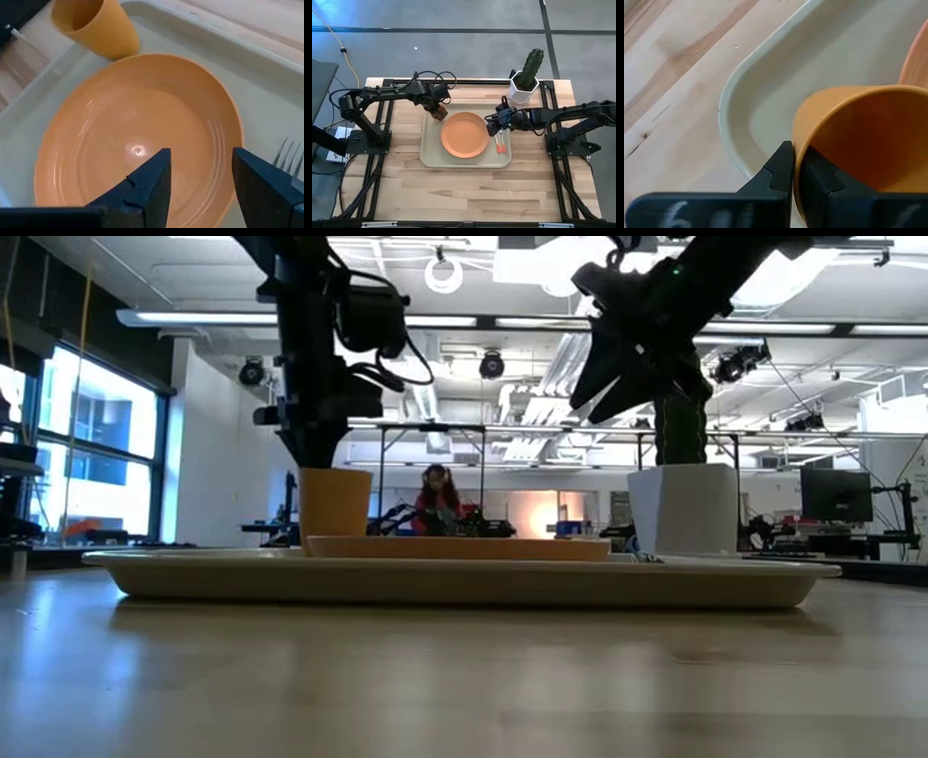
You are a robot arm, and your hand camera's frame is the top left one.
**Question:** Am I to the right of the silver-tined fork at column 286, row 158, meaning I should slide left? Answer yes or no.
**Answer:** no

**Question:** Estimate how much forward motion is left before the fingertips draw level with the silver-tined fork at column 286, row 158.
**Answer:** 4.7in

